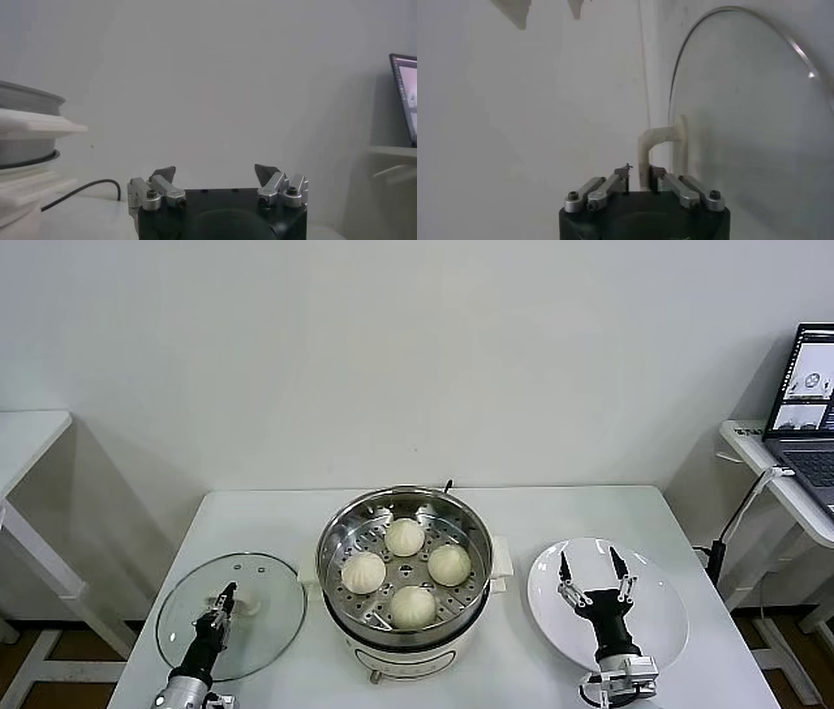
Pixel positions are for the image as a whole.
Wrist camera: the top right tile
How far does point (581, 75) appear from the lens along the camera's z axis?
1.829 feet

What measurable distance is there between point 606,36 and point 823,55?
512mm

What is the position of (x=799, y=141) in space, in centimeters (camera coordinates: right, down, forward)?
(9.0, 1.1, 11.0)

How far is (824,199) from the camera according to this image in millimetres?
100

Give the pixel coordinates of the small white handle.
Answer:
(659, 135)

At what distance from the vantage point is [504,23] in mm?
528

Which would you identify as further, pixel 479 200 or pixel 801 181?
pixel 479 200

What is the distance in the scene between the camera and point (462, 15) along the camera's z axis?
51.9 cm

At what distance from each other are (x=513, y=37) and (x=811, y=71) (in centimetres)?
59.7

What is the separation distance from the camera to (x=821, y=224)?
0.335 feet

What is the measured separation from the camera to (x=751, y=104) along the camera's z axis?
146mm

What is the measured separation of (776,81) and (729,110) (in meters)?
0.053

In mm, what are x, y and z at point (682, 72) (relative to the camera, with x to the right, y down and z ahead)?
(70, -60, 269)

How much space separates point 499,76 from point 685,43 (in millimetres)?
479

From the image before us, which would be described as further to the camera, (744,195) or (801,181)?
(744,195)

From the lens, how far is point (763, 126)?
0.448ft

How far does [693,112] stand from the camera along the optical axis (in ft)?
0.811
